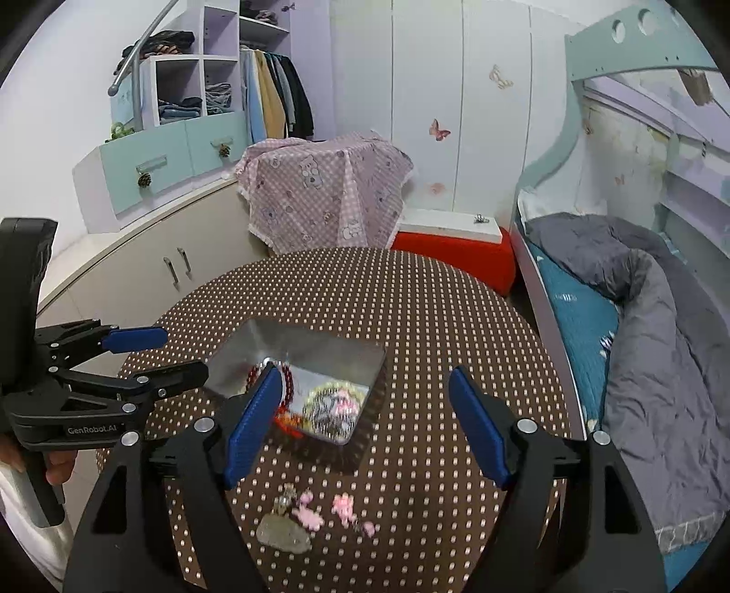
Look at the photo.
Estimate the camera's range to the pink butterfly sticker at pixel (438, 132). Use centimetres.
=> 132.6 centimeters
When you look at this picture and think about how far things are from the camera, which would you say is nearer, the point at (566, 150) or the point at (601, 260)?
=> the point at (601, 260)
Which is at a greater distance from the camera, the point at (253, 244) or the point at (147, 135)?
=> the point at (253, 244)
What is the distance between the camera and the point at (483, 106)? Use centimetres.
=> 116.0 centimeters
